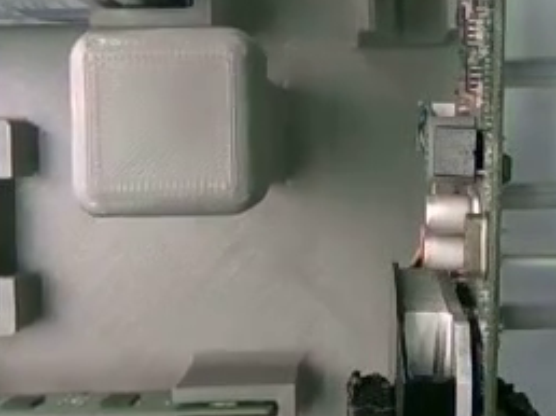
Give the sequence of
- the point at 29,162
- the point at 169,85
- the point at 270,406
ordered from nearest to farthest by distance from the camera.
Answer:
the point at 169,85 < the point at 270,406 < the point at 29,162

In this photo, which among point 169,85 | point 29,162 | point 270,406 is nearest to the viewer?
point 169,85

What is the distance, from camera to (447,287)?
14.0 cm

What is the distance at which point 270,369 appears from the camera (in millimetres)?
272

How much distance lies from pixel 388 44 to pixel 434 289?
133mm

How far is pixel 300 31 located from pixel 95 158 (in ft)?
0.484

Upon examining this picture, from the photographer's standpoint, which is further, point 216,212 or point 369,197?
point 369,197

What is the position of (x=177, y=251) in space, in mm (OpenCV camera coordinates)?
(-31, 13, 278)

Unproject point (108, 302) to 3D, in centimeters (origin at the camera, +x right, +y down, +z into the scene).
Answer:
(-5.3, 3.0, 28.1)

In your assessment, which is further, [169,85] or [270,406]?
[270,406]

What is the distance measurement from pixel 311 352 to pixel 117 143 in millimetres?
157

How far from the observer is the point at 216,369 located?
27.5 cm

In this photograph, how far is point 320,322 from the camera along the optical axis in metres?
0.276

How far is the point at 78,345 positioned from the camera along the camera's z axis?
11.16 inches

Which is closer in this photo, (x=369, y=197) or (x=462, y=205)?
(x=462, y=205)

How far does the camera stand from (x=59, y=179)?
280 mm

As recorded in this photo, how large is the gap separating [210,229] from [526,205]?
0.103m

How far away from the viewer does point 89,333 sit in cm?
28.3

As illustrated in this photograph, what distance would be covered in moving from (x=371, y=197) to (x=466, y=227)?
13.6 centimetres

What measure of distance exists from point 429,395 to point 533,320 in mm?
161

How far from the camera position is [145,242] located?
0.915 ft

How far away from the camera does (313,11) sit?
269 mm

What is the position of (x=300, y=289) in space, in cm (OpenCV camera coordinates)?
(0.8, 2.6, 27.6)
